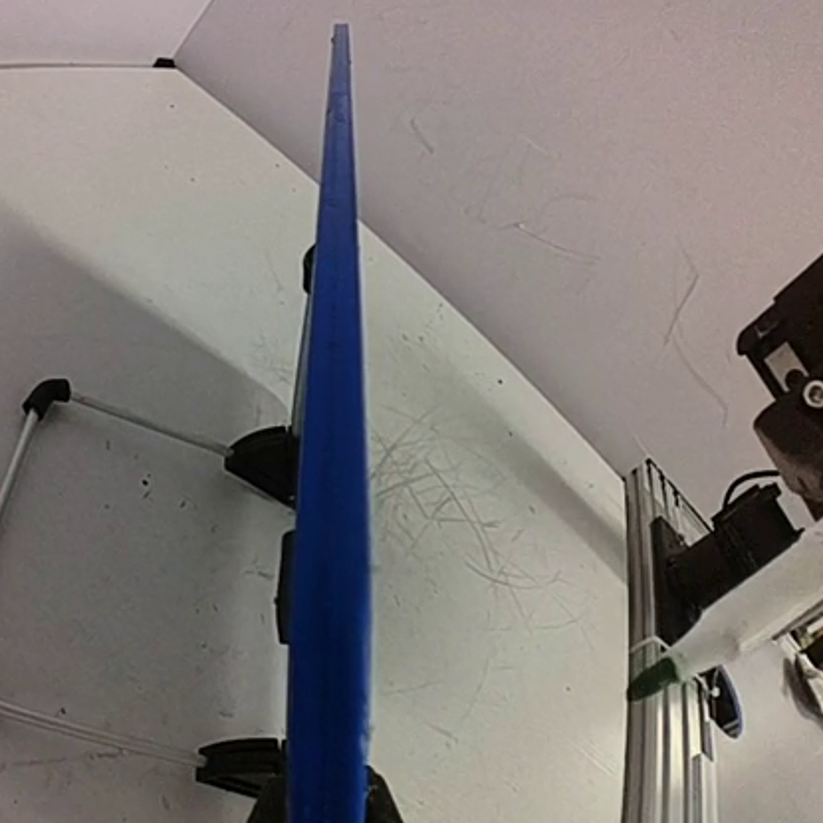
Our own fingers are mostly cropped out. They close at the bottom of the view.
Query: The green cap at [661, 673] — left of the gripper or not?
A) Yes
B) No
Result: B)
